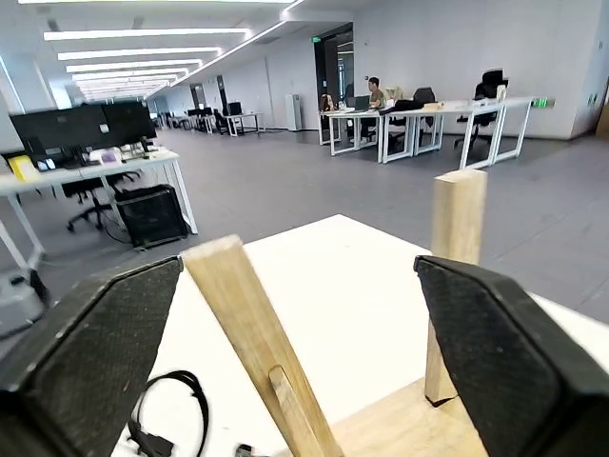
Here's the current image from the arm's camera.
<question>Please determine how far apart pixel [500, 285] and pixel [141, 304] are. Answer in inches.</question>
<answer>~3.5 inches.</answer>
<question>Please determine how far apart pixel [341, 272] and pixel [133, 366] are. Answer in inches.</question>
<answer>~17.9 inches.</answer>
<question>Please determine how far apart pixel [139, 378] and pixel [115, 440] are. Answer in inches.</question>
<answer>~0.5 inches.</answer>
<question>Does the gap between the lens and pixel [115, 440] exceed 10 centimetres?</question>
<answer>No.</answer>
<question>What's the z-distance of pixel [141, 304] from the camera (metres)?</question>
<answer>~0.077 metres.</answer>
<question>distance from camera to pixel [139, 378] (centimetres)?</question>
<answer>~7.5 centimetres.</answer>
